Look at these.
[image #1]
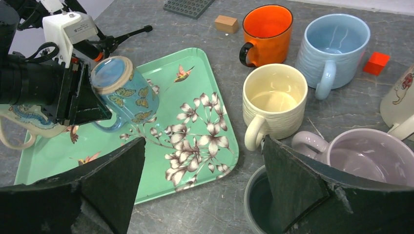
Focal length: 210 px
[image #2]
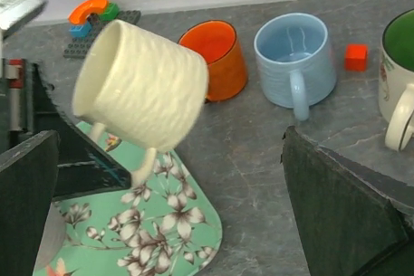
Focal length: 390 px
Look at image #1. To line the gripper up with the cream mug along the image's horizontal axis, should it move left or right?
Right

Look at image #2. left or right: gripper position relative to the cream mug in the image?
Right

